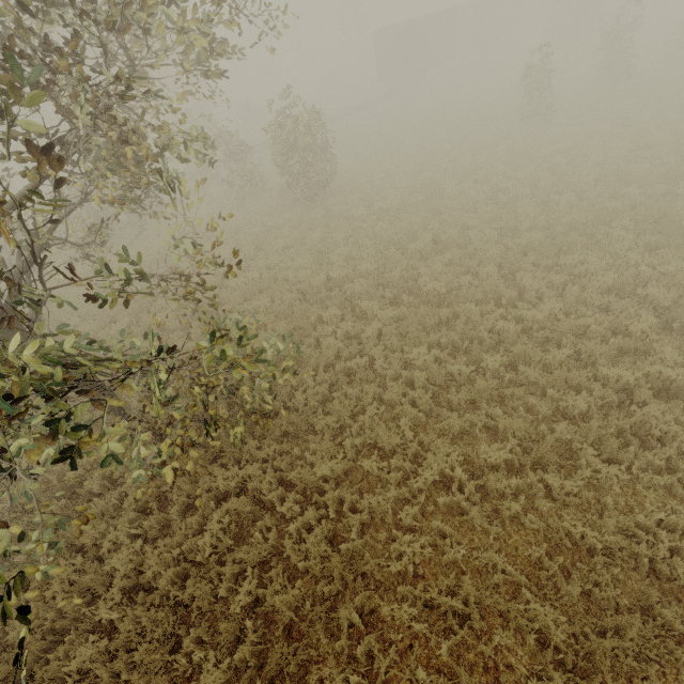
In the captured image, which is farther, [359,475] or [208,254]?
[208,254]

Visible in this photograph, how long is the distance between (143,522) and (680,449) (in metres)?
9.17

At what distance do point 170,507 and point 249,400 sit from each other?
3110 millimetres

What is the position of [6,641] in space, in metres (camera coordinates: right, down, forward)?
(-5.53, 4.95, 5.64)

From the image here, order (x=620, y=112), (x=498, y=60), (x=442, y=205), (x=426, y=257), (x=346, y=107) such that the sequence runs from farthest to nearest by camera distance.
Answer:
(x=498, y=60) > (x=346, y=107) > (x=620, y=112) > (x=442, y=205) > (x=426, y=257)

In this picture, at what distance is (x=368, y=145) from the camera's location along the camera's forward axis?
2156 cm

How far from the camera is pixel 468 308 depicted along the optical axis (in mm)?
8633

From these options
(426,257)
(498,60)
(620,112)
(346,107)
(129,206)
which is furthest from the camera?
(498,60)

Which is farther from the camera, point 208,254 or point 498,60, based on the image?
point 498,60

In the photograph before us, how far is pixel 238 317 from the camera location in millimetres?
6910

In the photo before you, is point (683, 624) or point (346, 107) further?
point (346, 107)

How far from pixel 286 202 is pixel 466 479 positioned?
15944mm

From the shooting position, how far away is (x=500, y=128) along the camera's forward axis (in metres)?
19.4

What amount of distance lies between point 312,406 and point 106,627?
4980 mm

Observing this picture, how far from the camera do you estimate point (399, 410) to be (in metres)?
7.41

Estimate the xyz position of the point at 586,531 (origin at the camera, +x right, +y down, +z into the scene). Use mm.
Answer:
(3328, 2585, 4660)

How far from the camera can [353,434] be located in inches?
271

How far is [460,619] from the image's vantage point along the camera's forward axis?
473 centimetres

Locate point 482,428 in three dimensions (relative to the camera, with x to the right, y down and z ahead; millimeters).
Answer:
(2718, 1664, 6613)

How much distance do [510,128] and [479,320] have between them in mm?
16698
